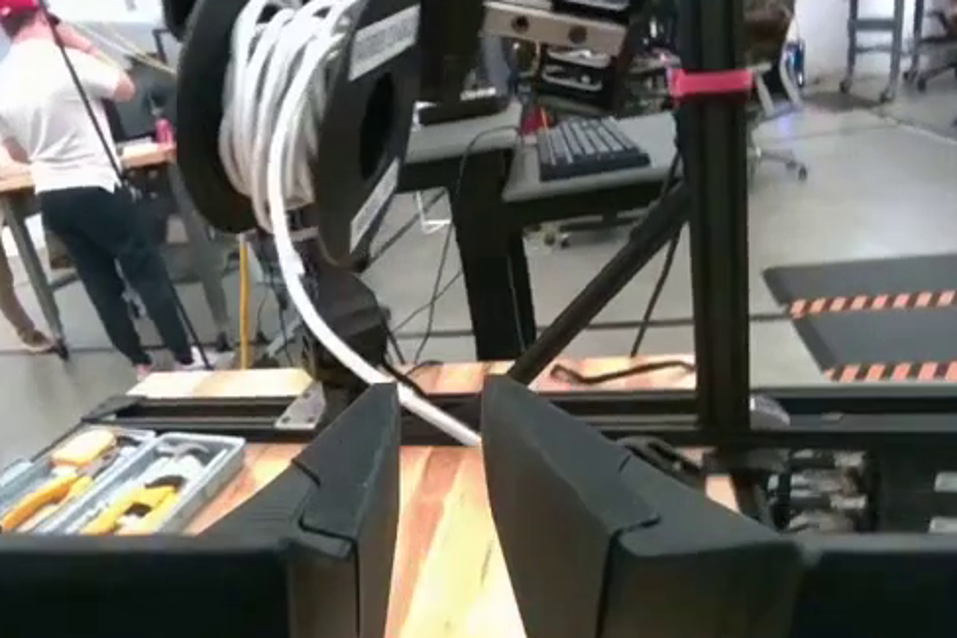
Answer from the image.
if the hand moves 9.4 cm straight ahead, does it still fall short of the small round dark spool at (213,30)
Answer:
no
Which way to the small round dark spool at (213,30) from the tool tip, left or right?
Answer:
left
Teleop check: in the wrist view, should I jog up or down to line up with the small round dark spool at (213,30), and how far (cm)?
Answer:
up 6.4
